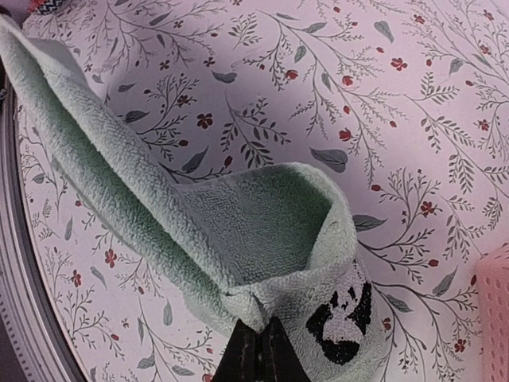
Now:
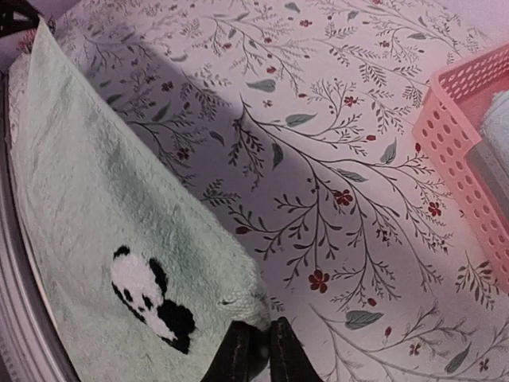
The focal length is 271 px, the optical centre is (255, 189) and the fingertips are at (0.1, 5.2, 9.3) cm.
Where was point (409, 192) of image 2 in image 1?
[444, 328]
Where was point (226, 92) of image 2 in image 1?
[282, 156]
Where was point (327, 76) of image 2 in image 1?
[411, 165]
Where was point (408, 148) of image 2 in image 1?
[464, 280]
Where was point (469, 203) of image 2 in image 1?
[492, 343]
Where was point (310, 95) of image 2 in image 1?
[386, 189]
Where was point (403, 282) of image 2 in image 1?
out of view
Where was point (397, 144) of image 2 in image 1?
[455, 274]
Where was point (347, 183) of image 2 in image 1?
[392, 311]
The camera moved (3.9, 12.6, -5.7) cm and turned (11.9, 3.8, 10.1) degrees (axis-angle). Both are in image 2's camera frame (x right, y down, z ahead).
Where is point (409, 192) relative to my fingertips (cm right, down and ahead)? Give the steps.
Same point in image 1: (444, 328)
Lens distortion: too large to triangulate
Estimated depth: about 22.1 cm
Right of the camera: about 14.0 cm
Down from the camera: about 0.3 cm
Offset = (right, down, depth) - fingertips = (14.0, 0.3, 22.1) - (0.1, 5.2, 9.3) = (13.9, -4.9, 12.8) cm
Between the fingers? no
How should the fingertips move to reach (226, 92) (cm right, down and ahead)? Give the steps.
Same point in image 1: (282, 156)
Lens distortion: small
With the camera's turn undone = (282, 156) rotated by (-11.9, -3.8, -10.1) degrees = (263, 210)
Parallax in y = 210 - 92 = 118 px
Pixels from centre = 210 - 189 = 21 px
Depth = (focal length * move down - pixels from centre * move ahead) / parallax = (271 * 12.6 - 21 * (-5.7)) / 118 = (3414.6 - (-119.7)) / 118 = 3534.3 / 118 = 30.0 cm
Right of the camera: about -3.4 cm
Down from the camera: about -11.1 cm
Offset = (right, down, depth) - fingertips = (-3.4, -11.1, 30.0) - (0.1, 5.2, 9.3) = (-3.5, -16.3, 20.7) cm
Between the fingers? no
